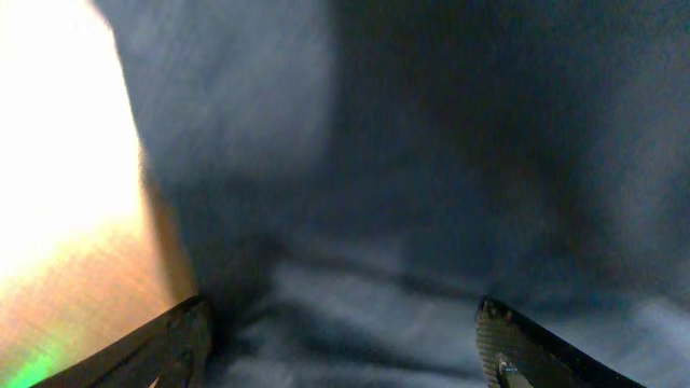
What's the length of the vector from the spot at (632,184) to the spot at (128,234)? (Unit: cm) Use a full sentence.
Answer: The real-world distance between the spot at (632,184) and the spot at (128,234) is approximately 11.6 cm.
Tell me which of the spot at (581,292) and the spot at (527,336) is more distant from the lens. Use a full sentence.
Answer: Between the spot at (581,292) and the spot at (527,336), the more distant from the lens is the spot at (581,292).
Distance from the spot at (514,338) to the spot at (328,130)? (Unit: cm) Use a full sentence.
Answer: distance from the spot at (328,130) to the spot at (514,338) is roughly 6.1 cm
